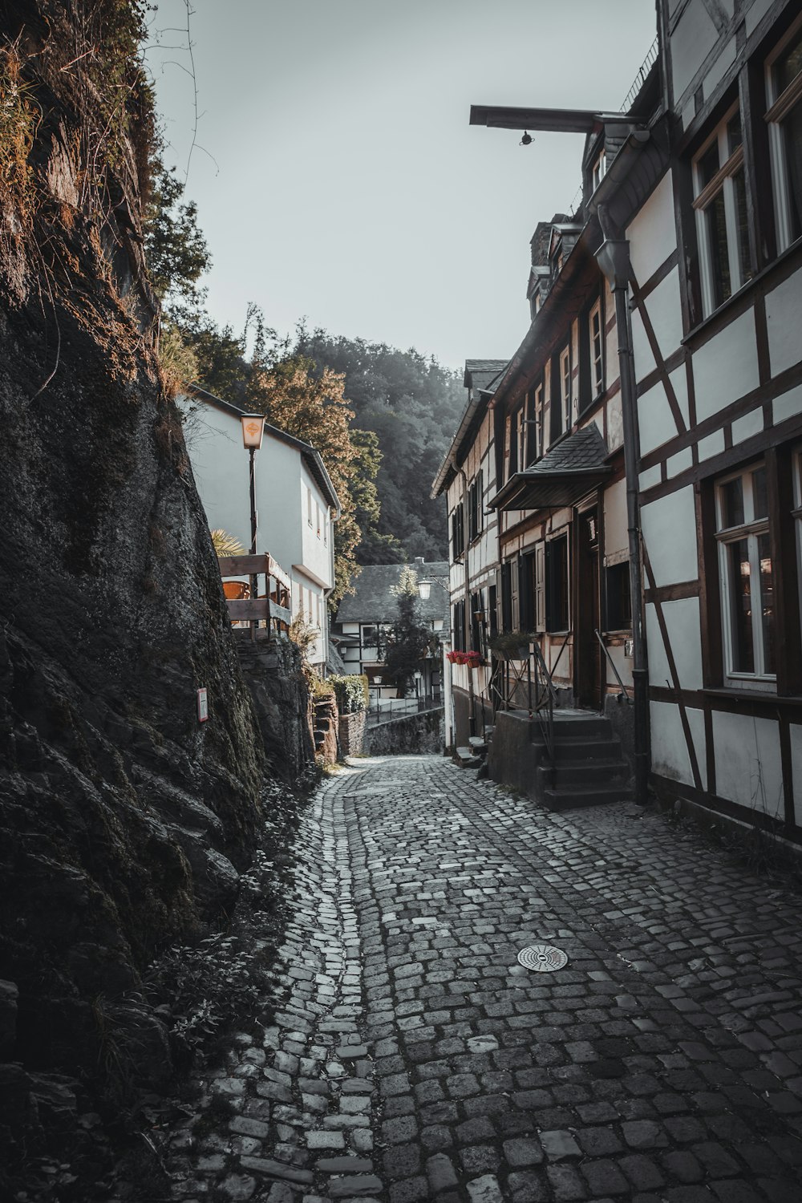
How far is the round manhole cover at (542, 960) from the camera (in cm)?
469.1
